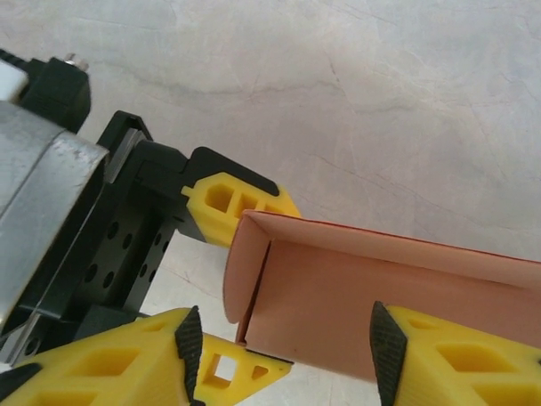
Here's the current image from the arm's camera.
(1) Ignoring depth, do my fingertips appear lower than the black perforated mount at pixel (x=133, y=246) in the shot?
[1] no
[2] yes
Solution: 2
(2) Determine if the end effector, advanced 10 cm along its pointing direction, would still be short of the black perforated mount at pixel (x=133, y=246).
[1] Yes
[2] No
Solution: 2
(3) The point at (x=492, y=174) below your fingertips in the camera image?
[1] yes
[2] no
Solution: 2
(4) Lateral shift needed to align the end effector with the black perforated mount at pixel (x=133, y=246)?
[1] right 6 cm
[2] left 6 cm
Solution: 2
